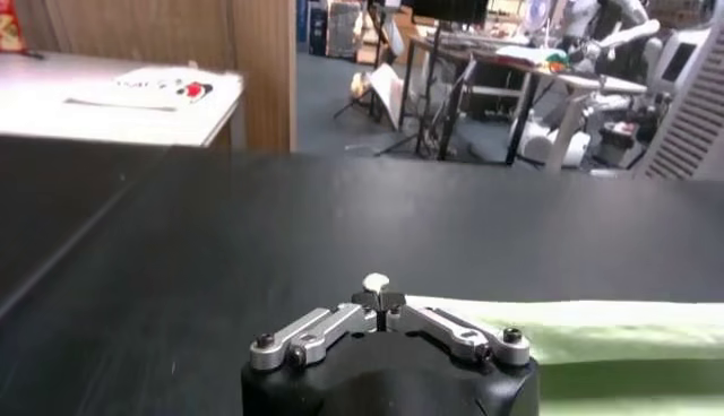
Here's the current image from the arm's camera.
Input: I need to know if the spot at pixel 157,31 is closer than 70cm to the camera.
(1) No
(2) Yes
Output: 1
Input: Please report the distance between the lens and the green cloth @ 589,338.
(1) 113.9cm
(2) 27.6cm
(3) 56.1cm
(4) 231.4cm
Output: 2
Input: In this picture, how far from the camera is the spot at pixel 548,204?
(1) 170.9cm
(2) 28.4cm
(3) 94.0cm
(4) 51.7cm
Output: 4
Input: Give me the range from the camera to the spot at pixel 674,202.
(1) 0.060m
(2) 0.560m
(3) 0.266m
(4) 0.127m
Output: 2
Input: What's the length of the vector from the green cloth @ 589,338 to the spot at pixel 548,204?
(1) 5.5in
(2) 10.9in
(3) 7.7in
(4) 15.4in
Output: 2
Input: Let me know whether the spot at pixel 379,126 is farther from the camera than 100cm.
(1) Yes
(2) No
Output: 1
